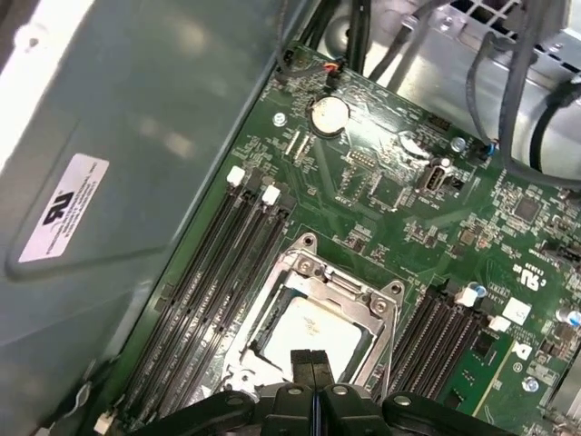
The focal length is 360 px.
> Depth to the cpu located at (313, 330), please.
19.3 centimeters
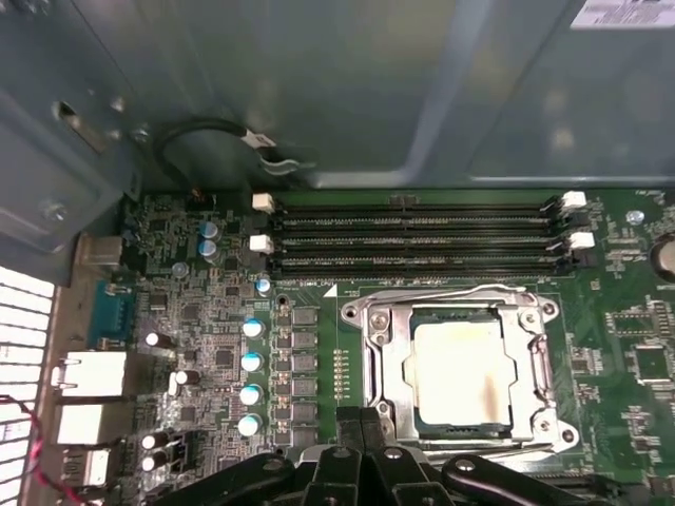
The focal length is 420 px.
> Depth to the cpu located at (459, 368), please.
18.2 centimeters
